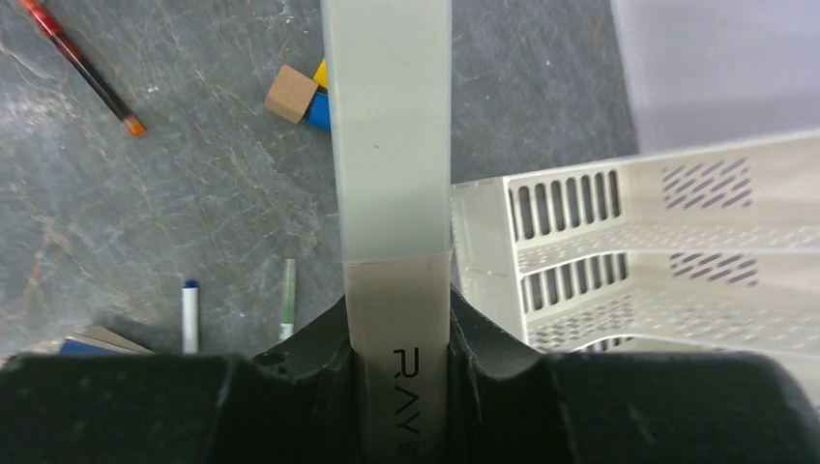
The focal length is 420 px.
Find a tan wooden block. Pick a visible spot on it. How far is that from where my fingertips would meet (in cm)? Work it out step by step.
Where the fingertips would meet: pixel (403, 280), depth ~ 15.0 cm
Tan wooden block: pixel (291, 92), depth ~ 32.0 cm
Forward = object depth - fingertip depth = 32.0 - 15.0 = 17.0 cm
Right of the fingertips ~ -8.8 cm
Down from the fingertips ~ -12.5 cm
Total distance = sqrt(forward**2 + right**2 + down**2) = sqrt(17.0**2 + (-8.8)**2 + (-12.5)**2) = 22.9 cm
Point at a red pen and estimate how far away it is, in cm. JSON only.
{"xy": [67, 47], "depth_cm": 27.8}
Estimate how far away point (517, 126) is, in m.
0.451
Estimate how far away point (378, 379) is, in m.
0.090
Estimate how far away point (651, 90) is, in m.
0.530
